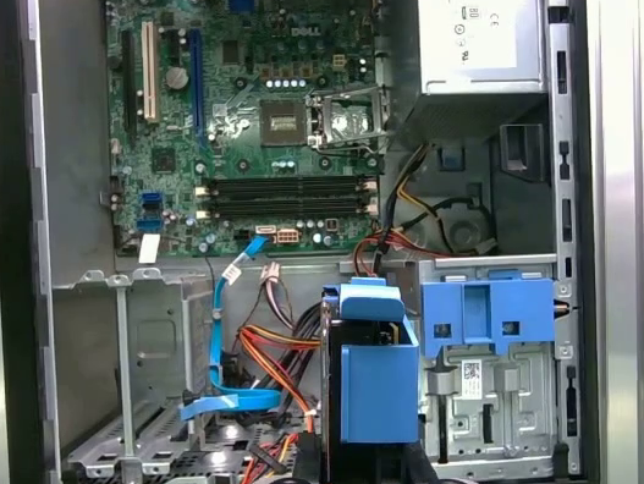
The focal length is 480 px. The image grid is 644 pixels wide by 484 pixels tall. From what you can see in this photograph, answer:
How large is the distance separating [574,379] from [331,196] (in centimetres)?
24.6

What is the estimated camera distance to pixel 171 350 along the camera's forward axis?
45.1cm

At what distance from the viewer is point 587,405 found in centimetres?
28.7

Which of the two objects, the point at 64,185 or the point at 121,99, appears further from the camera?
the point at 121,99

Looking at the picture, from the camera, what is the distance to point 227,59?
448 mm

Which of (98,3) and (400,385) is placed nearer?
(400,385)

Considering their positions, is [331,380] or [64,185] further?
[64,185]

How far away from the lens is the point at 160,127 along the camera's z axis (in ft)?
1.456

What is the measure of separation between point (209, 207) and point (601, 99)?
393 mm

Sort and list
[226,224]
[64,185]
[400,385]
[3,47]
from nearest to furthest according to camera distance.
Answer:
[400,385], [3,47], [64,185], [226,224]

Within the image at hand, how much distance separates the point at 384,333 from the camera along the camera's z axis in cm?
12.7

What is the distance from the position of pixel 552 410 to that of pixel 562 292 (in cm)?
7.5

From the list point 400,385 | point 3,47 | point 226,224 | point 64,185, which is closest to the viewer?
point 400,385

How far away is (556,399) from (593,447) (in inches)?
1.38

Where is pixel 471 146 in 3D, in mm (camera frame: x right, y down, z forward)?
(140, -90, 457)

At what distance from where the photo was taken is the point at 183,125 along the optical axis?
17.50 inches

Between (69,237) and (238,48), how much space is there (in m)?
0.223

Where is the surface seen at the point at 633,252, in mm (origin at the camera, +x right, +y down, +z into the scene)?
(308, 10, 467)

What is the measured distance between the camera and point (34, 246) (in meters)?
0.288

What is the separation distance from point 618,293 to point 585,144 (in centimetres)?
24.4

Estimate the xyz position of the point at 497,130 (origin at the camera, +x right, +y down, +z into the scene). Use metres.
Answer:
(0.143, -0.091, 0.394)

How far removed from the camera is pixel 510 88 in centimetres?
30.8

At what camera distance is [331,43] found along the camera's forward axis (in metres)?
0.448
